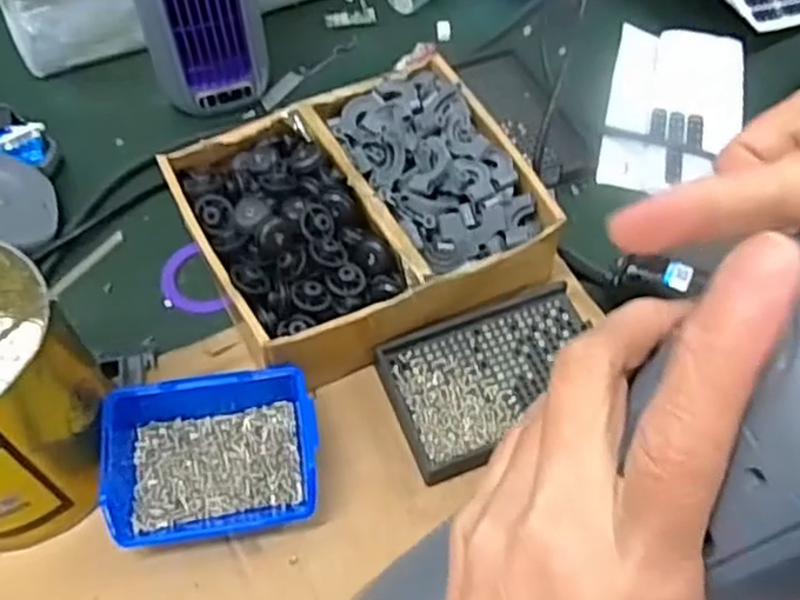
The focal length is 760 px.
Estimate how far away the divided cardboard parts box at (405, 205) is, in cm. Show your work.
Endpoints: (228, 310), (531, 168)
Physical span ~ 21.9 cm
Span in the image = sqrt((531 - 228)**2 + (310 - 168)**2) = 335 px
Depth = focal length * physical span / span in the image = 760 * 21.9 / 335 = 49.7 cm
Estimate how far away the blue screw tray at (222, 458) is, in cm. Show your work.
Endpoints: (100, 458), (318, 458)
Physical span ~ 12.3 cm
Span in the image = 318 - 100 = 218 px
Depth = focal length * physical span / span in the image = 760 * 12.3 / 218 = 42.9 cm
